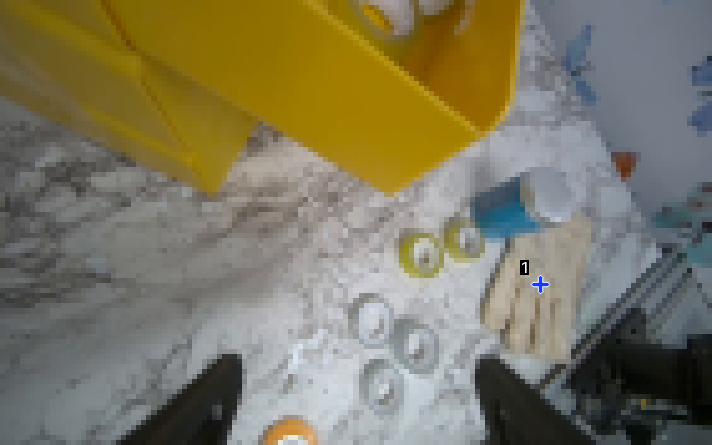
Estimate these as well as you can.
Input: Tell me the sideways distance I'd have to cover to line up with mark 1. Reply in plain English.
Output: Around 24.2cm right.
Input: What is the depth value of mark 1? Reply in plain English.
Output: The camera is 33.2cm from mark 1.
